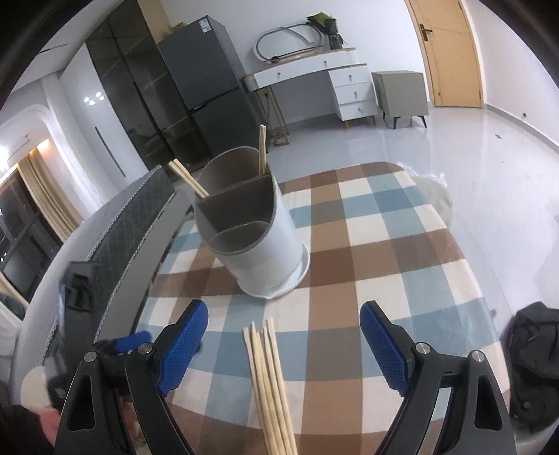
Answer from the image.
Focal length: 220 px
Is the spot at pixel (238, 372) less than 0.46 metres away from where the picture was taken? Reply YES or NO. YES.
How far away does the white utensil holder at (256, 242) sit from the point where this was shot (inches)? The camera is 8.9 inches from the white utensil holder at (256, 242).
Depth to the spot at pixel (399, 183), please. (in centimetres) The spot at pixel (399, 183) sits about 38.6 centimetres away.
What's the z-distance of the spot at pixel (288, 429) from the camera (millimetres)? It's 151 millimetres away.
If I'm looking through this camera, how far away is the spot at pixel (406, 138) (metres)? 1.283 metres or so.
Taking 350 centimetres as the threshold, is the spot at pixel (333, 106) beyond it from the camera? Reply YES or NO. NO.
